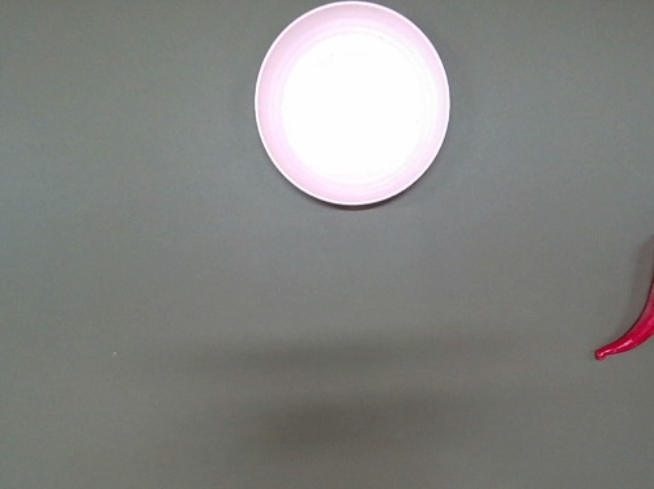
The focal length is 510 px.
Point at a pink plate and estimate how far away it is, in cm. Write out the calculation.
Position in the image: (351, 98)
Edges: (255, 103), (448, 103)
Size in pixels = 448 - 255 = 193 px
True size ≈ 19.6 cm
Depth = focal length * true size / size in pixels = 510 * 19.6 / 193 = 51.8 cm
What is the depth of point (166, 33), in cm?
52.0
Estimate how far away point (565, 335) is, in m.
0.58
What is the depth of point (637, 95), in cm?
53.3
